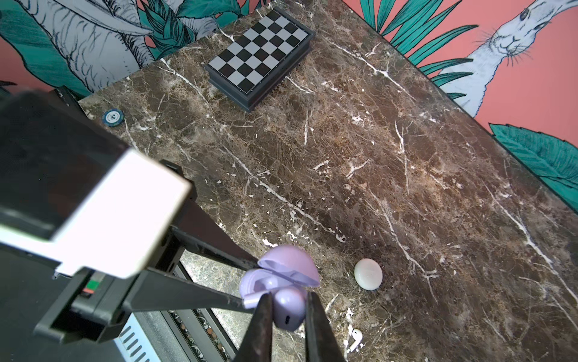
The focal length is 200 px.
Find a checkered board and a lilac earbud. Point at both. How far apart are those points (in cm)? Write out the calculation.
Checkered board: at (268, 43), depth ≈ 47.1 cm
Lilac earbud: at (287, 273), depth ≈ 13.1 cm
Gap across the image ≈ 36.5 cm
Depth gap = 47.1 − 13.1 = 34.0 cm
Distance = √(gap across the image² + depth gap²) = √(36.5² + 34.0²) = 49.9 cm
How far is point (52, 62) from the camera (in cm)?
39.2
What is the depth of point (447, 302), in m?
0.379
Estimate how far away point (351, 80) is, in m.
0.511
